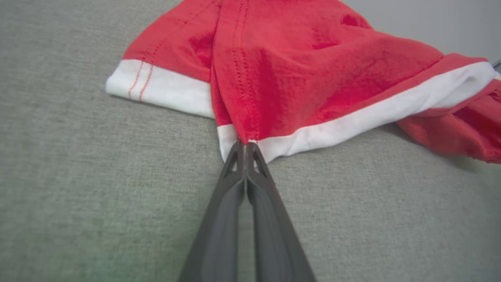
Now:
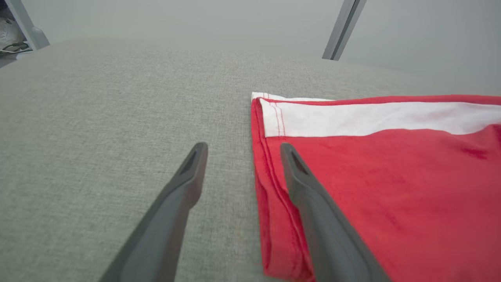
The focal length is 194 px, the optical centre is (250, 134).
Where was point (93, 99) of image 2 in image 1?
out of view
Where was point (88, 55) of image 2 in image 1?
out of view
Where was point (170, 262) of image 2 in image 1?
on the gripper
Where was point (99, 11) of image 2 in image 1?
out of view
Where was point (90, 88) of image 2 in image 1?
out of view
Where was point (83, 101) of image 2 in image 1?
out of view
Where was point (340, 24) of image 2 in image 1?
out of view
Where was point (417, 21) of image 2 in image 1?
out of view
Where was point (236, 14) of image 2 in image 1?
out of view
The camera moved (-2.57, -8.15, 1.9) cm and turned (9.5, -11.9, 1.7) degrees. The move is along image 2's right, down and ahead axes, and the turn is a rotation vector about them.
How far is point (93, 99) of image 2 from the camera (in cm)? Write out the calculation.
In image 1: out of view, so can't triangulate
Depth by eye ≈ 19.3 cm
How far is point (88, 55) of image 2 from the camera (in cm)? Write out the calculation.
In image 1: out of view, so can't triangulate
Depth by eye ≈ 26.6 cm
